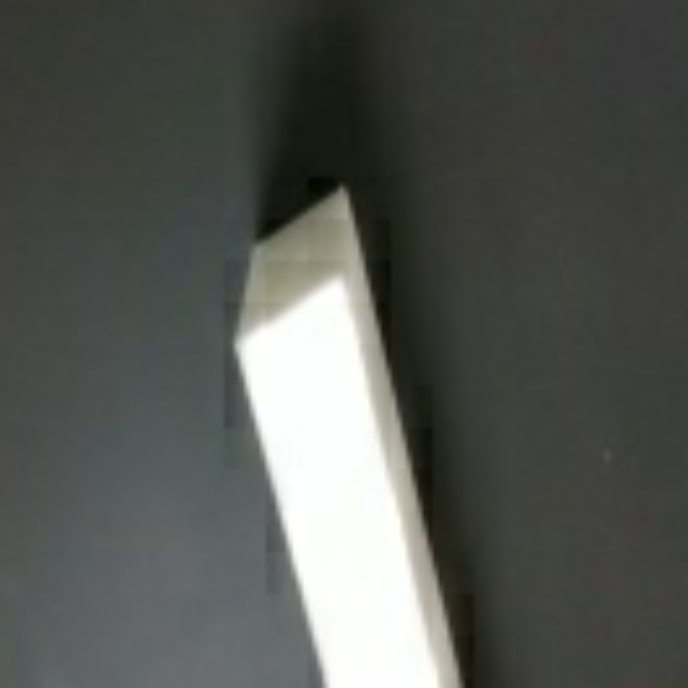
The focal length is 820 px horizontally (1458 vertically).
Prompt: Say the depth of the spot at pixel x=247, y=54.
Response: Approx. 164 mm.

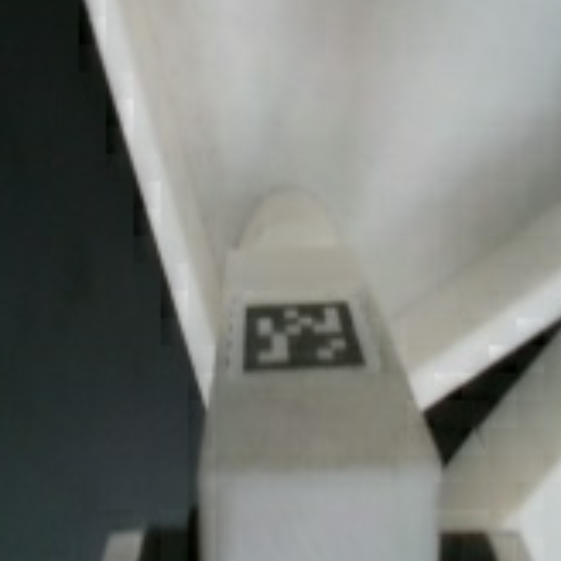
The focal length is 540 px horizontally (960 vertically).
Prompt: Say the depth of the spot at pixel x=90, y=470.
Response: Approx. 178 mm.

